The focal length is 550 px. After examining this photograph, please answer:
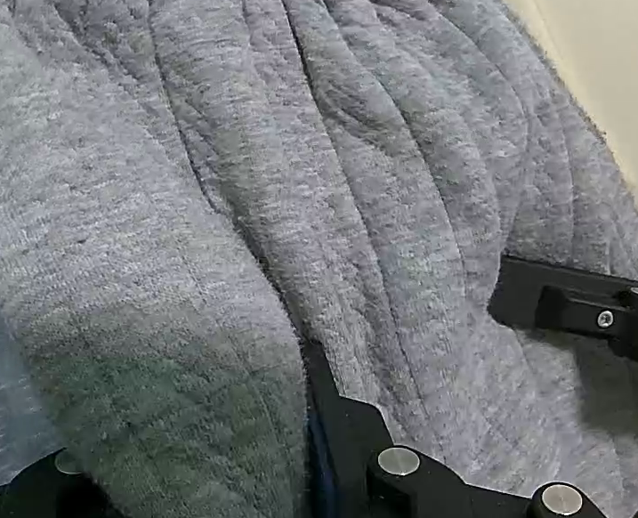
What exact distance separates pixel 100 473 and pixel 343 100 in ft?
0.33

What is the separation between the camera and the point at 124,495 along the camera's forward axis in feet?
0.24

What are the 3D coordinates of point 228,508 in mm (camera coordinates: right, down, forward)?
(-13, 38, 78)

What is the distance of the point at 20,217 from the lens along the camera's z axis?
0.254ft

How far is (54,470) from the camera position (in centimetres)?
7.5

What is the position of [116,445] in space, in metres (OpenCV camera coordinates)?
(-0.028, 0.028, 0.073)

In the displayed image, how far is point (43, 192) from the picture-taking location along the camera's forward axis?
8.0 cm

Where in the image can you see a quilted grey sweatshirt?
[232, 100]

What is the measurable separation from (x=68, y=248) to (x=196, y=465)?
0.125 feet

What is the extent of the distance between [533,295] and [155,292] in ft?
0.39

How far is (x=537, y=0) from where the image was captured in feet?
1.75

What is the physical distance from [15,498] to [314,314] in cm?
6.9

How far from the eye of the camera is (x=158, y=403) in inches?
3.04

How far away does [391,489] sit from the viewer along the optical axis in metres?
0.08

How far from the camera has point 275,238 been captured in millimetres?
117
